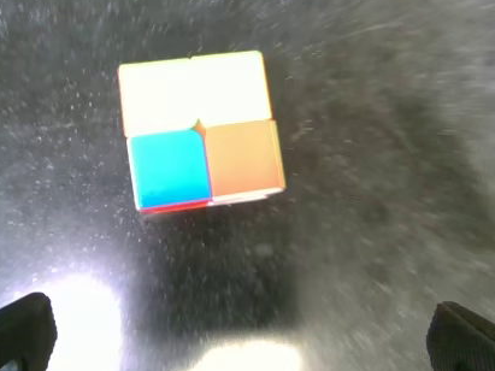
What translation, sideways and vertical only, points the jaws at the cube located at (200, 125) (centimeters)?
left 1.7cm / up 2.4cm
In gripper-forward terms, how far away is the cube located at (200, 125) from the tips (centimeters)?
6.5cm
